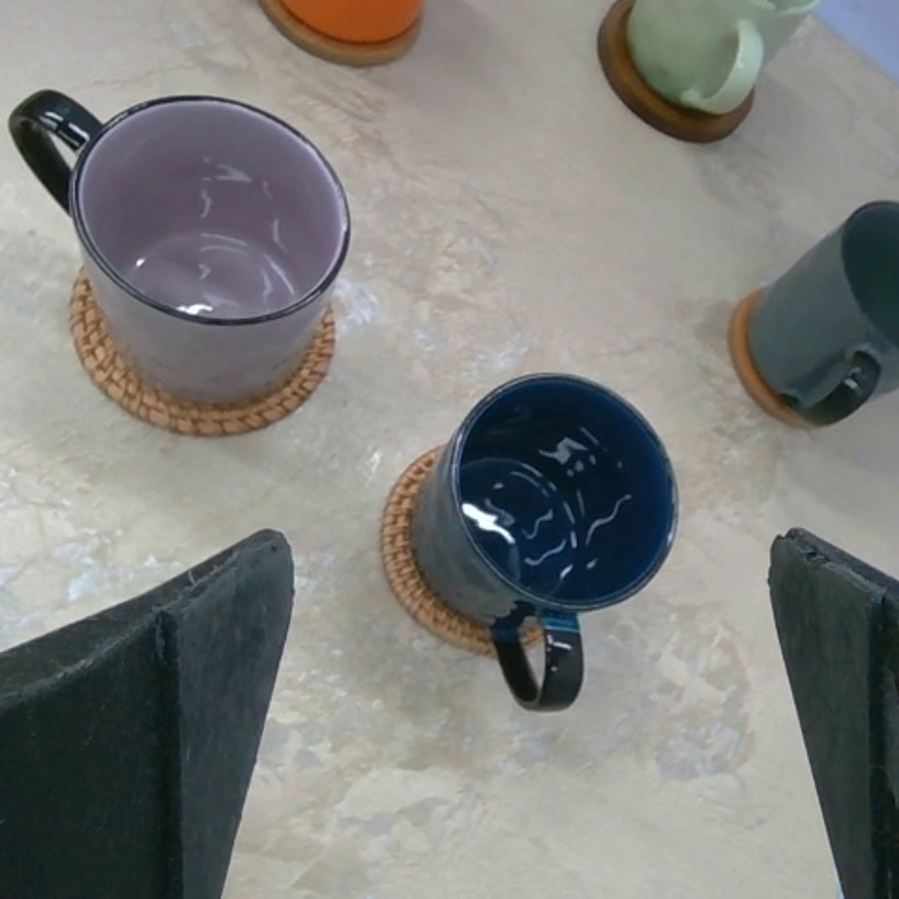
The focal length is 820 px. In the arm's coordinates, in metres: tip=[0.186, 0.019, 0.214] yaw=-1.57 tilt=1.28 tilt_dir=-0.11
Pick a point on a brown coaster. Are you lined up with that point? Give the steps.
Brown coaster: pixel (206, 420)
Spot straight below the gripper: (366, 672)
Offset right in the image ≈ -0.075 m
Offset up in the image ≈ 0.099 m
Image right, in the arm's axes = (cos(yaw), sin(yaw)) = (cos(-1.57), sin(-1.57)) = (0.001, -1.000)
Image up, in the arm's axes = (-sin(yaw), cos(yaw)) = (1.000, 0.001)
Move = offset right × image right + offset up × image up = -0.075 × (0.001, -1.000) + 0.099 × (1.000, 0.001) = (0.099, 0.075) m
Goal = tip + move = (0.186, 0.019) + (0.099, 0.075) = (0.285, 0.094) m
Distance to move = √(0.099² + 0.075²) = 0.124 m
Lined up (within 0.02 m)? 0.124 ≥ 0.02, so no
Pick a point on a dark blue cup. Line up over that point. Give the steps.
Dark blue cup: pixel (549, 495)
Spot straight below the gripper: (366, 672)
Offset right in the image ≈ 0.075 m
Offset up in the image ≈ 0.081 m
Image right, in the arm's axes = (cos(yaw), sin(yaw)) = (cos(-1.57), sin(-1.57)) = (0.001, -1.000)
Image up, in the arm's axes = (-sin(yaw), cos(yaw)) = (1.000, 0.001)
Move = offset right × image right + offset up × image up = 0.075 × (0.001, -1.000) + 0.081 × (1.000, 0.001) = (0.081, -0.075) m
Goal = tip + move = (0.186, 0.019) + (0.081, -0.075) = (0.267, -0.056) m
Distance to move = √(0.081² + (-0.075)²) = 0.110 m
Lined up to begin with (within 0.02 m)? 0.110 ≥ 0.02, so no
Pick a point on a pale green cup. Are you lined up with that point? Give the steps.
Pale green cup: pixel (703, 42)
Spot straight below the gripper: (366, 672)
Offset right in the image ≈ 0.150 m
Offset up in the image ≈ 0.337 m
Image right, in the arm's axes = (cos(yaw), sin(yaw)) = (cos(-1.57), sin(-1.57)) = (0.001, -1.000)
Image up, in the arm's axes = (-sin(yaw), cos(yaw)) = (1.000, 0.001)
Move = offset right × image right + offset up × image up = 0.150 × (0.001, -1.000) + 0.337 × (1.000, 0.001) = (0.337, -0.150) m
Goal = tip + move = (0.186, 0.019) + (0.337, -0.150) = (0.523, -0.131) m
Distance to move = √(0.337² + (-0.150)²) = 0.369 m
Lined up (within 0.02 m)? 0.369 ≥ 0.02, so no
